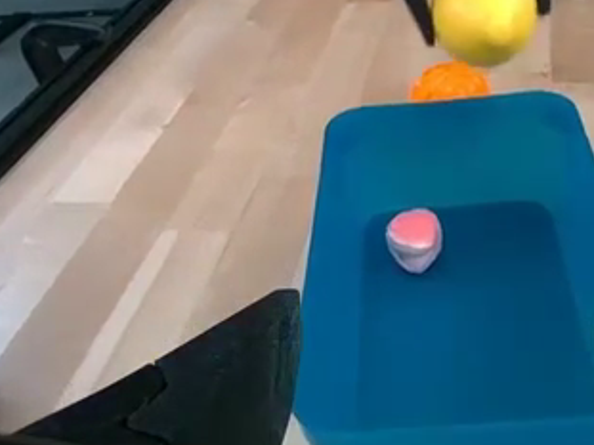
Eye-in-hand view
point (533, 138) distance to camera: 12.5 inches
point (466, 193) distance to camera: 13.5 inches
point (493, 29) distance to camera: 8.8 inches
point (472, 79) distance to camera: 15.1 inches
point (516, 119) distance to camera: 12.4 inches
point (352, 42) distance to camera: 20.8 inches
